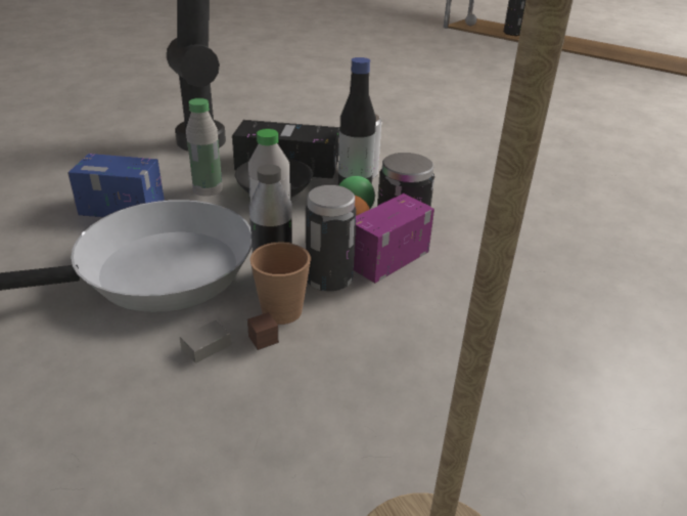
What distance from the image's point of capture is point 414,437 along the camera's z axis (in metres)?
0.62

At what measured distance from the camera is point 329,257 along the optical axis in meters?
0.78

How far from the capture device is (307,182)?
1.01 meters

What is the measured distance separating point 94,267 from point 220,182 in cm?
28.5

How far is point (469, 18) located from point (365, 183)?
4.477ft

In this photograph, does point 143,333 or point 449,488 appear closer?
point 449,488

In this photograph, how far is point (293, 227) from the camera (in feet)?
3.15

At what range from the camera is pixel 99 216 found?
0.97 metres

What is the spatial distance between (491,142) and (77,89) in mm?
981

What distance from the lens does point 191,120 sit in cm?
97.3

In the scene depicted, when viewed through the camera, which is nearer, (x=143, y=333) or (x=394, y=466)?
(x=394, y=466)

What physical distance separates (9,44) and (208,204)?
123.0 cm

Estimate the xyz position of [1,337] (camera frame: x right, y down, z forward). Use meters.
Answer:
(-0.411, 0.095, 0.730)

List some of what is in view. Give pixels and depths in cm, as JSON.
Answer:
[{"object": "bottle", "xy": [357, 126], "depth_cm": 96.5}, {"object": "box", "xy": [392, 237], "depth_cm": 82.1}, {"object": "jar", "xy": [330, 237], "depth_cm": 76.7}]

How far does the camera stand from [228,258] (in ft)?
2.87

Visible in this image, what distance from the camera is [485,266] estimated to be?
32.0 centimetres

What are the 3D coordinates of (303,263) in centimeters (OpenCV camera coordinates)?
(-5.1, 0.7, 76.2)

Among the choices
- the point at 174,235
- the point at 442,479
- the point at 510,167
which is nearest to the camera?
the point at 510,167
